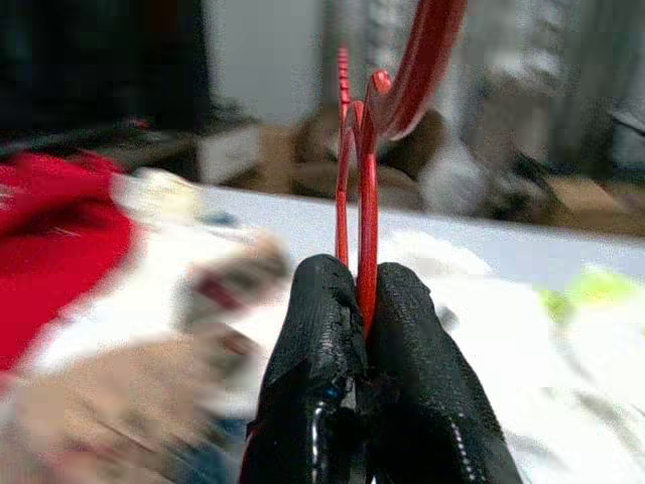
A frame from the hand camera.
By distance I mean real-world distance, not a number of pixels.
(1) Any idea how far the spot at (x=629, y=417) is from the spot at (x=215, y=365)?
Solution: Approx. 29.0 cm
(2) Any idea how far the spot at (x=361, y=313) is from the spot at (x=629, y=456)?
Solution: Approx. 31.0 cm
(3) Any idea how far the spot at (x=196, y=216) is from the spot at (x=81, y=378)?
Solution: Approx. 39.4 cm
(4) the depth at the spot at (x=81, y=378)?
Solution: Approx. 23.5 cm
